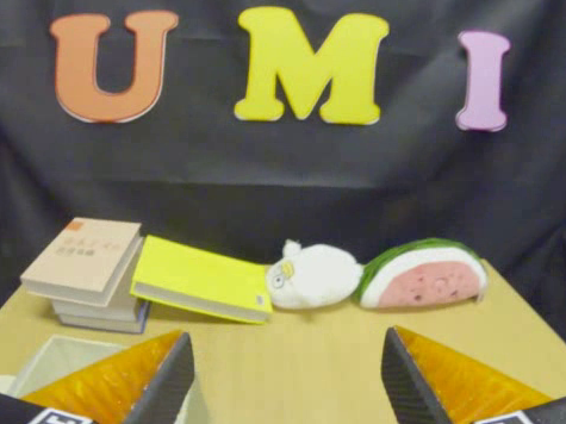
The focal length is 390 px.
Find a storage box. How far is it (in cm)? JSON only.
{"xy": [63, 354], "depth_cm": 35.4}
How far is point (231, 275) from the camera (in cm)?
68.8
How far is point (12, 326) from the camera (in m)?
0.490
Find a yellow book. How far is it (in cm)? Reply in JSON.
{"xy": [196, 280], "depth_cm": 62.4}
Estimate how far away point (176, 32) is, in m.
0.754
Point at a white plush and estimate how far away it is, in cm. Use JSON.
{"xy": [312, 280], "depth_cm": 66.2}
